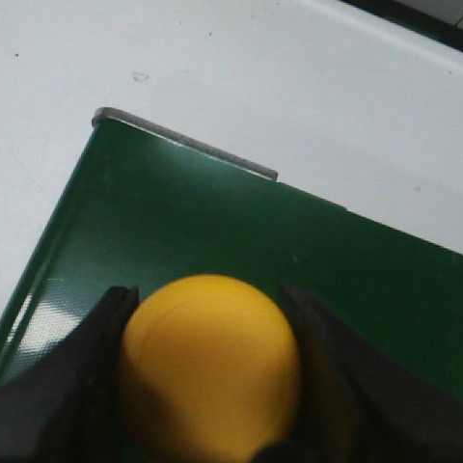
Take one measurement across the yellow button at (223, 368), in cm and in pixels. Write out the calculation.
True size: about 3.8 cm
Endpoints: (120, 368), (299, 368)
Size in pixels = 299 - 120 = 179 px
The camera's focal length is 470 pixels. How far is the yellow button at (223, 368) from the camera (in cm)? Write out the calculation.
Distance = focal length * true size / size in pixels = 470 * 3.8 / 179 = 10.0 cm
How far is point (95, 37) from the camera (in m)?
0.285
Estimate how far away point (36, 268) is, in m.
0.173
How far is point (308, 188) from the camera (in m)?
0.278
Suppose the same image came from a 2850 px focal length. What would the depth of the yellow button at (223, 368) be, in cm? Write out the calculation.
Distance = focal length * true size / size in pixels = 2850 * 3.8 / 179 = 60.5 cm
